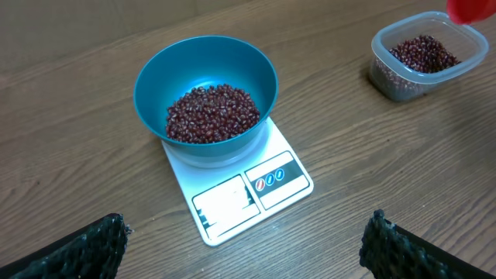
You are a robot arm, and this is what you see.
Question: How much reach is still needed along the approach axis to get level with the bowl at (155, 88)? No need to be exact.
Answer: approx. 25 centimeters

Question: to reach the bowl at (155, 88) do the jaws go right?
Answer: no

